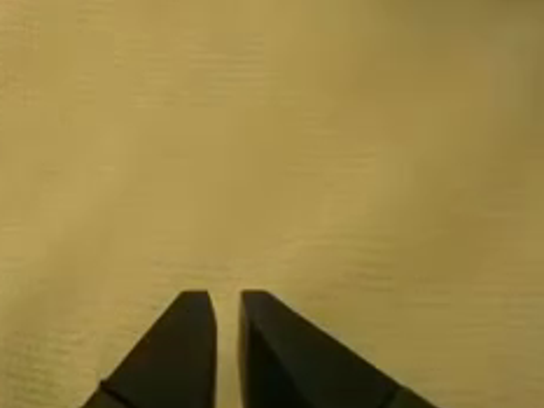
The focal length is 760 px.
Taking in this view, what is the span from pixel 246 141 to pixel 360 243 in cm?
3.0

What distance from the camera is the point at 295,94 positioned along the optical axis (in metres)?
0.151

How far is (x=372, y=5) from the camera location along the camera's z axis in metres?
0.157

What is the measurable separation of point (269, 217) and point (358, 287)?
0.020 metres

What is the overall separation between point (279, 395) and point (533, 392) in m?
0.060

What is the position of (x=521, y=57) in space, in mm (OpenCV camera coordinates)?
(46, -28, 151)

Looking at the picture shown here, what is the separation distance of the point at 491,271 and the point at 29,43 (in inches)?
4.29

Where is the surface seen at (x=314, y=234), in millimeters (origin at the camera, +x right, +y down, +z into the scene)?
(7, 5, 139)

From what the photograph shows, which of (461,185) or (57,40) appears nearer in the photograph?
(461,185)

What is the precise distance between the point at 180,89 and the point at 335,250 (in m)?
0.047

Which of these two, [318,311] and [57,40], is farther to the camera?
[57,40]

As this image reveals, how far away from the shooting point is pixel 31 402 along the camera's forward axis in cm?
13.0

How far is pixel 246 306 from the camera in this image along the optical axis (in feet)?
0.333

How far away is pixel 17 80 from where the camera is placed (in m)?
0.162

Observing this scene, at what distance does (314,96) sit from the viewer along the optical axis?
0.494 ft

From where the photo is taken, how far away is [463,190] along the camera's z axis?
0.142 m

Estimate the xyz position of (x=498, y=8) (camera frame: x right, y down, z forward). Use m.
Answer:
(0.043, -0.038, 0.155)

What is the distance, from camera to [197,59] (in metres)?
0.159

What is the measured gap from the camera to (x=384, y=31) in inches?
6.08

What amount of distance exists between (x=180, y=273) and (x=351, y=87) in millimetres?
49
